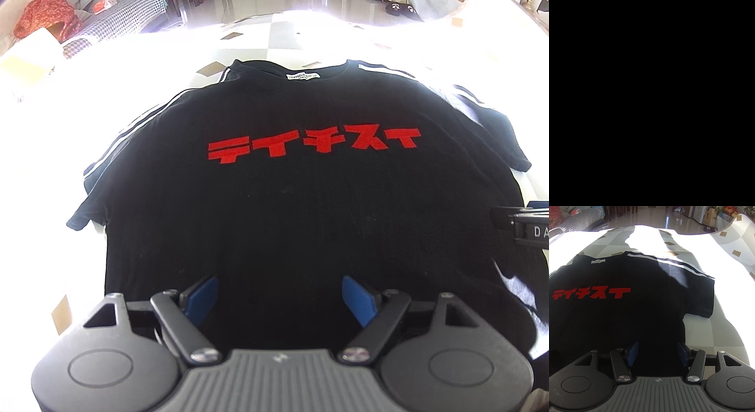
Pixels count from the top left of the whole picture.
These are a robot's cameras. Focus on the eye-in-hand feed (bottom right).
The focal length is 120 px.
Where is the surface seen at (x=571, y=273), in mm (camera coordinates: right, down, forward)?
(-224, -102, 262)

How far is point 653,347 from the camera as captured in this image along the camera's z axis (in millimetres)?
142

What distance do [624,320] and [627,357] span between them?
10.8 centimetres

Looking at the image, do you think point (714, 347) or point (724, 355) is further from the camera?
point (714, 347)

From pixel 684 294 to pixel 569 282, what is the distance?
28.7 centimetres

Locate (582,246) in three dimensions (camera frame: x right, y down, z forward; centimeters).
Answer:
(-35.8, -32.5, 46.1)

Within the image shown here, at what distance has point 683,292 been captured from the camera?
8.94 inches

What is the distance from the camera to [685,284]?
0.786ft

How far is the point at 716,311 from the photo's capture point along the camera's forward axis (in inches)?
8.63

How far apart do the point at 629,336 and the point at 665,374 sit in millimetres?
67

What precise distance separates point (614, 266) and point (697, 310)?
21.8 cm

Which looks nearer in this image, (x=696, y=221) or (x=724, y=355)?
(x=724, y=355)

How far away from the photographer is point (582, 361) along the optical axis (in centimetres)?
7.0

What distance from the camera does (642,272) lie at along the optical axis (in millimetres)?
257

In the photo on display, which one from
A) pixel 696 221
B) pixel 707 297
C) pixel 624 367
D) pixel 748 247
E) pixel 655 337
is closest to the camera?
pixel 624 367

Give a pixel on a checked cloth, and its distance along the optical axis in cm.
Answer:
[728,304], 23.2 cm

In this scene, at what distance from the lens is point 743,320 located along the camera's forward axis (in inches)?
8.14

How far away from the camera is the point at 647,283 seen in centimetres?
24.1
